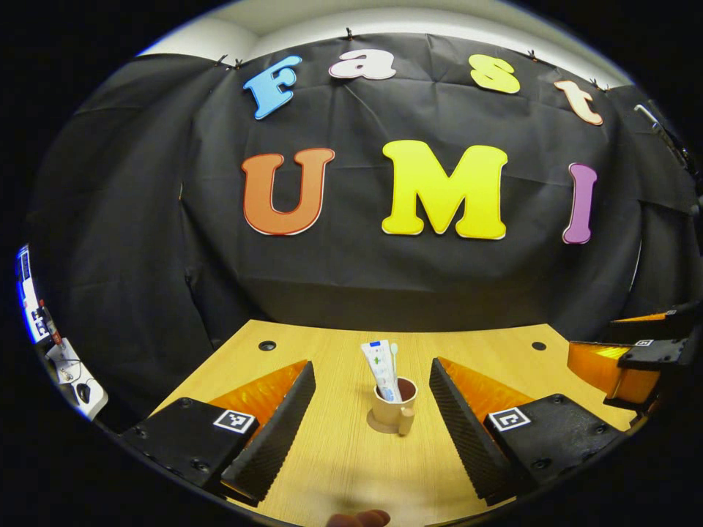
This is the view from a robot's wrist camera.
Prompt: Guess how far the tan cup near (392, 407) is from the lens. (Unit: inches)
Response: 12.0 in.

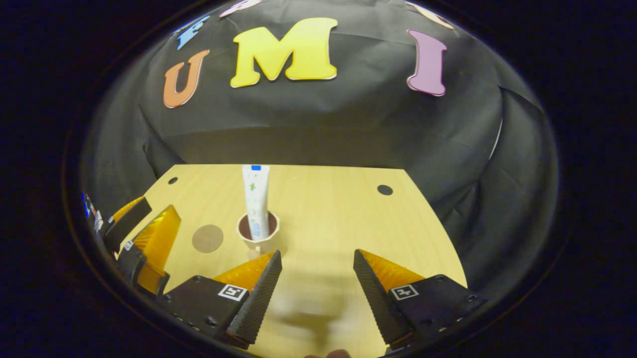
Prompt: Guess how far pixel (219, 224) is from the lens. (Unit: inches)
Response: 13.5 in.

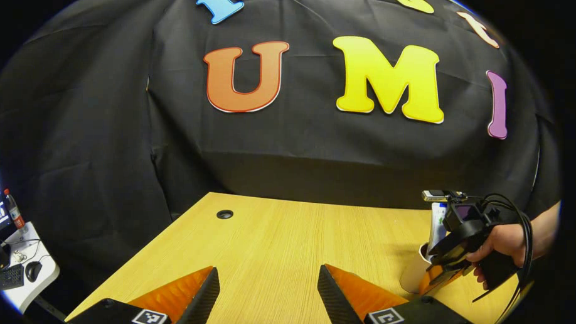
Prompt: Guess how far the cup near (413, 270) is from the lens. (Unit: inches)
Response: 10.3 in.

